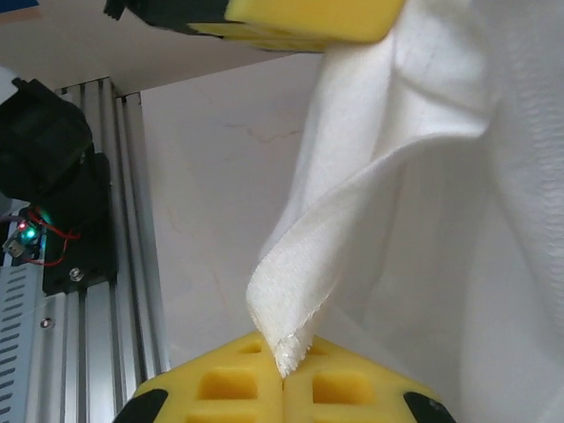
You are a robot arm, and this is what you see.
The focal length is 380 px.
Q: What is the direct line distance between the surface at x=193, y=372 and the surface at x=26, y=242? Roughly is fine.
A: about 16 inches
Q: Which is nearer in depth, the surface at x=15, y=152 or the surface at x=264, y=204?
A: the surface at x=15, y=152
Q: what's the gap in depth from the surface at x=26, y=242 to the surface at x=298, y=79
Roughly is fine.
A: about 7 inches
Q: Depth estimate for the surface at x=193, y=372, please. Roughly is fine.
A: about 3 inches
